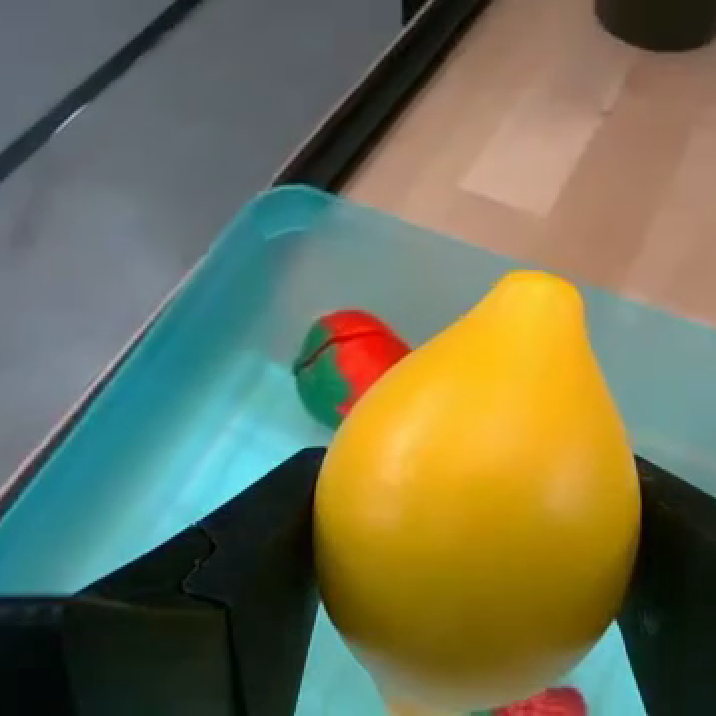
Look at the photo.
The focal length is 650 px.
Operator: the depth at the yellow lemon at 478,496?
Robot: Roughly 7.3 centimeters from the viewpoint.
